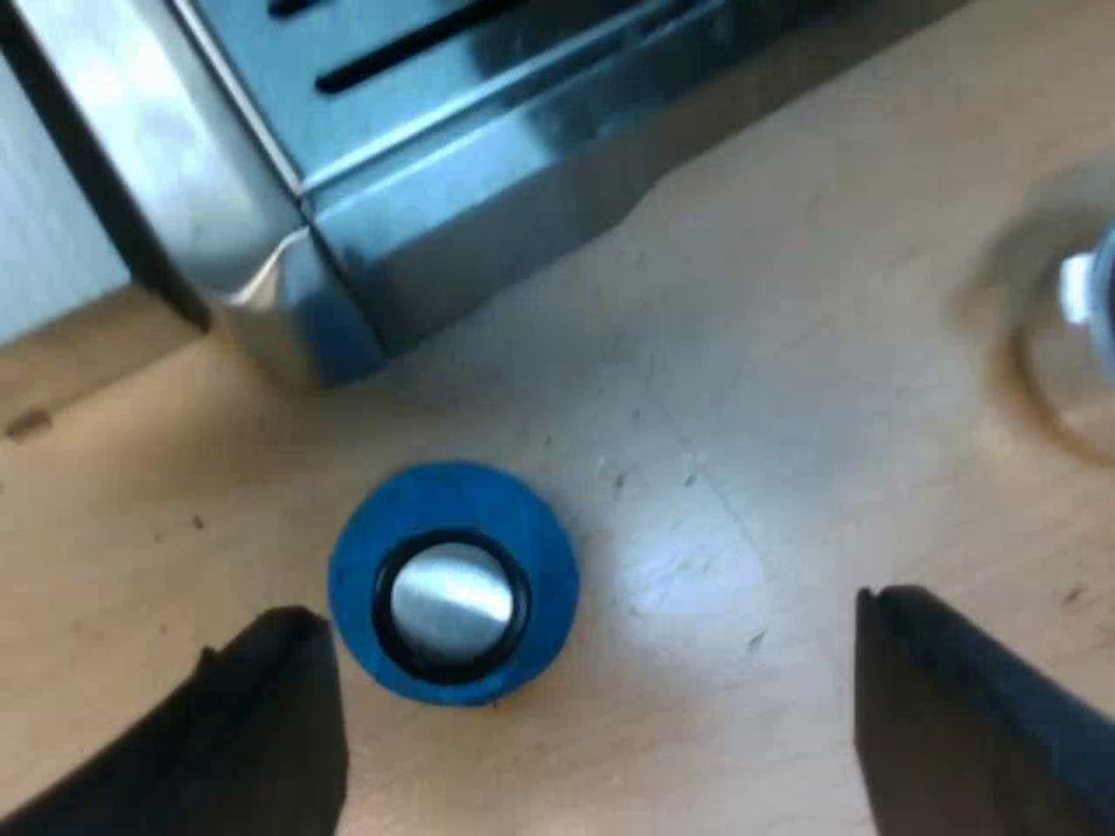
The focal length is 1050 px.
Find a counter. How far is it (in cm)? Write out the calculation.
Location: (750, 401)
Endpoints: (56, 418), (1000, 418)
Size in pixels = 1000 − 56 = 944 px
Physical size ≈ 22.0 cm
Depth = focal length × physical size ÷ size in pixels = 1050 × 22.0 ÷ 944 = 24.5 cm
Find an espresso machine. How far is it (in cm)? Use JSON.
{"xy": [436, 175], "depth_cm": 19.8}
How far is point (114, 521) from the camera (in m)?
0.23
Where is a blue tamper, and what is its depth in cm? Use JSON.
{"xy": [453, 584], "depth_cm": 21.3}
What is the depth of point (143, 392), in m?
0.24
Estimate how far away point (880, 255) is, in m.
0.27
